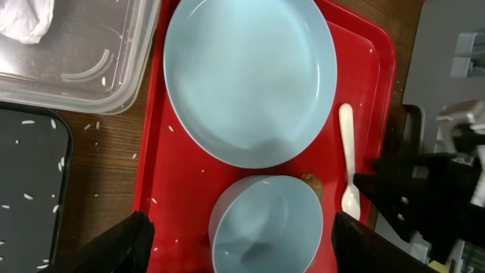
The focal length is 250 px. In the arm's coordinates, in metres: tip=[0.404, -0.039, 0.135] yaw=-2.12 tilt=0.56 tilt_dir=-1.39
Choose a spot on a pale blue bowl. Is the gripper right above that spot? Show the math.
Pale blue bowl: pixel (265, 227)
Spot straight below the gripper: (174, 159)
Gap right in the picture ≈ 0.098 m
Gap up in the picture ≈ -0.084 m
Picture right, in the arm's axes = (cos(yaw), sin(yaw)) = (cos(-2.12), sin(-2.12)) = (-0.522, -0.853)
Picture up, in the arm's axes = (-sin(yaw), cos(yaw)) = (0.853, -0.522)
Move = gap right × picture right + gap up × picture up = 0.098 × (-0.522, -0.853) + (-0.084) × (0.853, -0.522) = (-0.123, -0.040) m
Target = tip + move = (0.404, -0.039) + (-0.123, -0.040) = (0.281, -0.079) m
Distance to move = √((-0.123)² + (-0.040)²) = 0.129 m
Lined up (within 0.02 m)? 0.129 ≥ 0.02, so no
